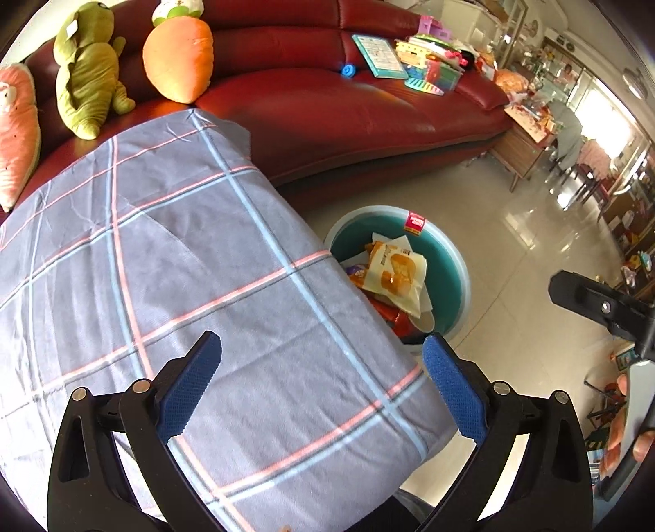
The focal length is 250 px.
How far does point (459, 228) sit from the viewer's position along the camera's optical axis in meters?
1.03

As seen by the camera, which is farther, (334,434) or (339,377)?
(339,377)

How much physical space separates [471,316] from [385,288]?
0.70 meters

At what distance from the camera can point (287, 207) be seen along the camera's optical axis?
0.28m

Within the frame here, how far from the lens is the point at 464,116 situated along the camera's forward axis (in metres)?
0.86

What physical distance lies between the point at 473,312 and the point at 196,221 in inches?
36.75

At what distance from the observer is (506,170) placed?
1.52 m

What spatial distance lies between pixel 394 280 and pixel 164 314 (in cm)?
26.4

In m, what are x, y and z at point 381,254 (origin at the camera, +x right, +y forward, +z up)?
(0.083, 0.332, 0.016)

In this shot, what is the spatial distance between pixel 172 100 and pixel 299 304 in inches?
31.06

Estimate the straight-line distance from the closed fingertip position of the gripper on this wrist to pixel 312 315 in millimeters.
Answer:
88

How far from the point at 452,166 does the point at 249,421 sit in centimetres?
161.1

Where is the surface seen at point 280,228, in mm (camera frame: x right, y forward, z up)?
(-42, 261, 39)

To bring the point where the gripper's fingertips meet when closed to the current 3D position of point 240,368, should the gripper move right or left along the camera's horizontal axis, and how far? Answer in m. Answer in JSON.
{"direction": "left", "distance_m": 0.064}

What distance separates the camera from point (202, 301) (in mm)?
207

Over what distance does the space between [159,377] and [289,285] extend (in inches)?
6.47

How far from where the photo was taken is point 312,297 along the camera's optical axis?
0.745 feet

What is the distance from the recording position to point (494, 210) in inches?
46.17

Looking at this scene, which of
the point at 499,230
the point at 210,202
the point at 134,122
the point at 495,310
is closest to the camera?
the point at 210,202

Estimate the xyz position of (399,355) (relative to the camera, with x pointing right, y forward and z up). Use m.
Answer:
(0.072, 0.211, -0.081)

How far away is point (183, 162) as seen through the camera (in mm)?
297

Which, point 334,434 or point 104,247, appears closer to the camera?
point 334,434

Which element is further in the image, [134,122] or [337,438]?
[134,122]

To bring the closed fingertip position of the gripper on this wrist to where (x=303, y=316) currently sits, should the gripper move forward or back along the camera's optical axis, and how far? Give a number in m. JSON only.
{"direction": "forward", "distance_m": 0.085}

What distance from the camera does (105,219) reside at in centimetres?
23.2

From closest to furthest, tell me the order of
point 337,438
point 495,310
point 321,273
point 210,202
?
point 337,438
point 321,273
point 210,202
point 495,310

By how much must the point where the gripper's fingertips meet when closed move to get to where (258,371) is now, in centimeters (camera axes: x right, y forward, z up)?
(-5.0, 5.5, -4.9)
